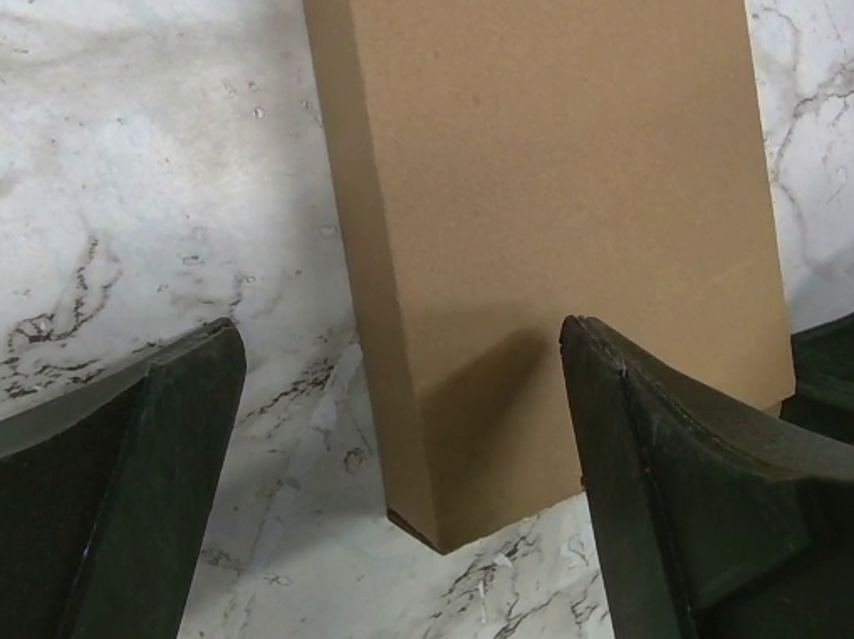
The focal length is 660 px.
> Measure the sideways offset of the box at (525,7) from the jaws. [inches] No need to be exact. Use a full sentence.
The left-right offset of the box at (525,7) with respect to the end effector is 1 in to the right.
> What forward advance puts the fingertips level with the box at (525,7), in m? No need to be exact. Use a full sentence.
Along the tool axis, the box at (525,7) sits beyond the tool tip by 0.06 m.
